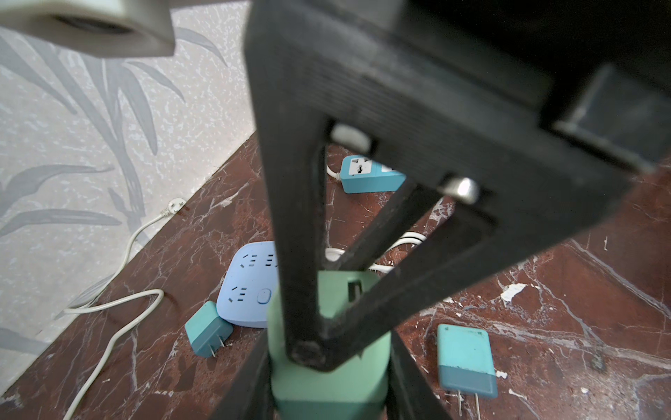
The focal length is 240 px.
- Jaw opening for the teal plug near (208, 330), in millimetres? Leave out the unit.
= 53
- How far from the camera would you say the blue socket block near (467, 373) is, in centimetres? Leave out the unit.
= 19.2
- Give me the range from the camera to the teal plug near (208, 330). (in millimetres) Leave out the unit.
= 279
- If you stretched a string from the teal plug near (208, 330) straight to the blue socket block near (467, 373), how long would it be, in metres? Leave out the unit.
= 0.272
